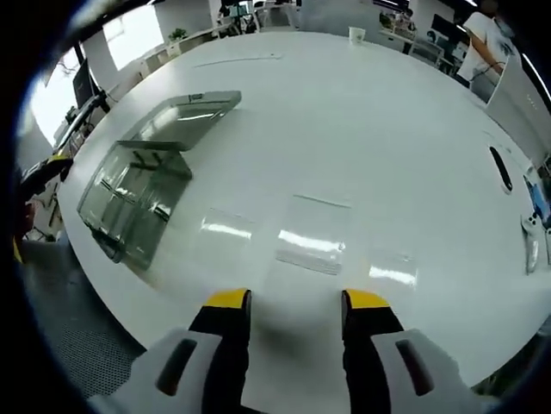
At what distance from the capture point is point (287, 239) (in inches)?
5.45

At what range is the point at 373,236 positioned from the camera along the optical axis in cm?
13.6

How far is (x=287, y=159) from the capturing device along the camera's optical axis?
17.4 cm

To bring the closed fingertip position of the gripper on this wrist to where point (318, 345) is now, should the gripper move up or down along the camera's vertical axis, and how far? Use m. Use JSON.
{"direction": "down", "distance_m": 0.042}

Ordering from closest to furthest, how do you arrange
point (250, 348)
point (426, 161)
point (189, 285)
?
point (250, 348) < point (189, 285) < point (426, 161)

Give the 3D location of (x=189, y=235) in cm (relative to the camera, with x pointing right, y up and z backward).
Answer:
(-8.9, -2.3, -14.2)

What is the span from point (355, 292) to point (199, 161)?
194 millimetres

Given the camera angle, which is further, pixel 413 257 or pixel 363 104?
pixel 363 104

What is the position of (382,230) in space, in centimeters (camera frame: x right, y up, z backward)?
(7.8, -1.8, -13.8)

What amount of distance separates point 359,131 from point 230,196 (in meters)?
0.164

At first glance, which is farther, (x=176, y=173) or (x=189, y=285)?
(x=176, y=173)

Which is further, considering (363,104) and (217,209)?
(363,104)

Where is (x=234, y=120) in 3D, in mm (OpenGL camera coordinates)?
(-73, 117, -211)

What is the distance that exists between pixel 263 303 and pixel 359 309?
0.069 m

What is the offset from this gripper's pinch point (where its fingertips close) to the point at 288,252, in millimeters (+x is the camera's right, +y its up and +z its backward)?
(-12, 23, -6)

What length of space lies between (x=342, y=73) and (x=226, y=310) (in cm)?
40.9

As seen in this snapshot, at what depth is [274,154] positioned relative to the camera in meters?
0.177

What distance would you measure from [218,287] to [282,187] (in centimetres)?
10.0

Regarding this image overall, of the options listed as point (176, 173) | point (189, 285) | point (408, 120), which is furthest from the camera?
point (408, 120)

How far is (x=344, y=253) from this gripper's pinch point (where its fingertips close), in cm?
3.8

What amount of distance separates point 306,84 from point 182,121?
20.2 centimetres

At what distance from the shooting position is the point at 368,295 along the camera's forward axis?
9.1 cm

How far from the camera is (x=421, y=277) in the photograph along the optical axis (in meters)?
0.117

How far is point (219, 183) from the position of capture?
0.540ft

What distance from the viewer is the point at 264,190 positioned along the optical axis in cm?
15.9

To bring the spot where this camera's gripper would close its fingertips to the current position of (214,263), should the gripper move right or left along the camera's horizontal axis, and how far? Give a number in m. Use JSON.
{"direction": "left", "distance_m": 0.071}

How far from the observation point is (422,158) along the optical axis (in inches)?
6.88
